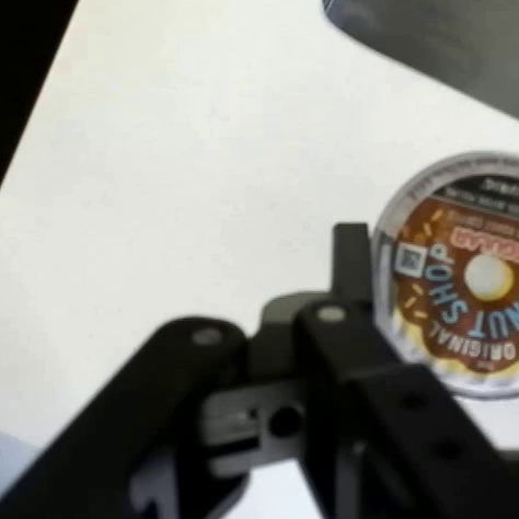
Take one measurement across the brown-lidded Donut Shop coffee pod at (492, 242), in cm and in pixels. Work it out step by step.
True span ≈ 4.9 cm
Edge pixels: (492, 152), (492, 398)
Span in pixels = 398 - 152 = 246 px
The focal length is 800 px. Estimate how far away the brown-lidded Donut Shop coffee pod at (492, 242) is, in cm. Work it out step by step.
Depth = focal length × true span / span in pixels = 800 × 4.9 / 246 = 15.9 cm
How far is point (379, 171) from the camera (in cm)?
31.7
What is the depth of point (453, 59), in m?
0.48
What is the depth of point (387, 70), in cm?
31.2
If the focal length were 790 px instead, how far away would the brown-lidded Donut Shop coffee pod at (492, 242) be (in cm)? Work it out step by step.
Depth = focal length × true span / span in pixels = 790 × 4.9 / 246 = 15.7 cm
